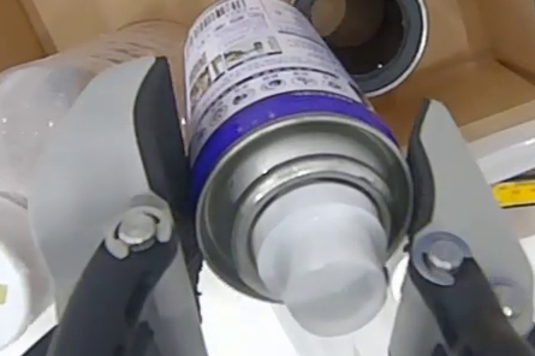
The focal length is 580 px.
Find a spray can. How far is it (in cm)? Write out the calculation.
Location: (303, 194)
Opposite edges: (192, 172), (403, 156)
Size in pixels = √((403 - 192)² + (172 - 156)²) = 212 px
Physical size ≈ 4.2 cm
Distance = focal length · physical size / size in pixels = 580 · 4.2 / 212 = 11.5 cm
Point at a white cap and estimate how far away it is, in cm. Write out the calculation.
Location: (320, 243)
Opposite edges: (299, 187), (348, 332)
Size in pixels = √((348 - 299)² + (332 - 187)²) = 153 px
Physical size ≈ 2.7 cm
Distance = focal length · physical size / size in pixels = 580 · 2.7 / 153 = 10.2 cm
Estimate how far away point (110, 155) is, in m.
0.11
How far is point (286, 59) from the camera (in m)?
0.13
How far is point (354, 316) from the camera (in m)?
0.10
